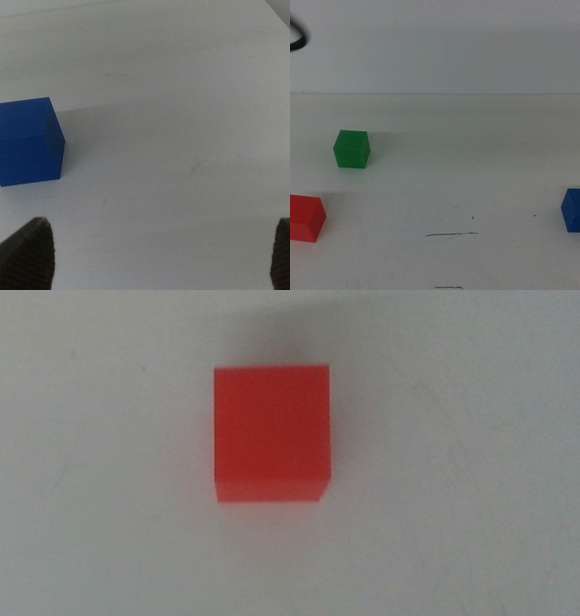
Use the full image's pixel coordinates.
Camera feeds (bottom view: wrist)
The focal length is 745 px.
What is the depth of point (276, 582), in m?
0.346
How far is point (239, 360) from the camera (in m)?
0.360
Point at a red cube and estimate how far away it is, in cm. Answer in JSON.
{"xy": [270, 432], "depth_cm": 30.3}
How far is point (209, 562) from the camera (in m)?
0.350
